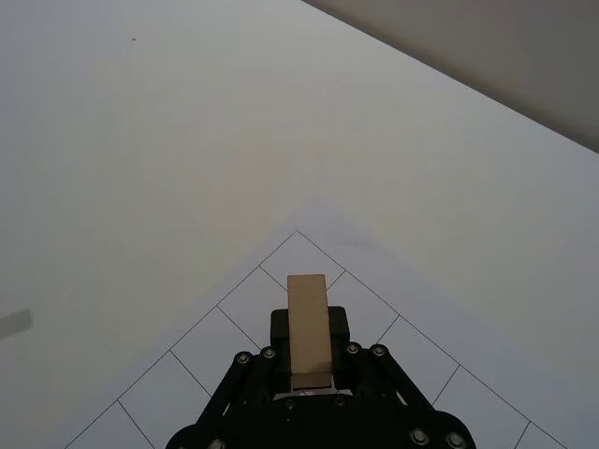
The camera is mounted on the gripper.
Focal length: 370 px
what is distance between the point at x=283, y=418 and the point at x=416, y=140
Answer in cm. A rough figure will do. 21
Tell me whether the point at x=252, y=107 is closer to the camera than the point at x=34, y=252. Return a boolean. False
Compute the depth of the point at x=416, y=140 in camera coordinates. Answer in cm. A rough figure will do. 26
Now find how far the point at x=34, y=252 is from the point at x=475, y=196. Answer in cm. A rough figure will do. 27
In three-dimensional space, how far apart are the point at x=252, y=107 and the point at x=65, y=60? Answer in cm. A rough figure will do. 17
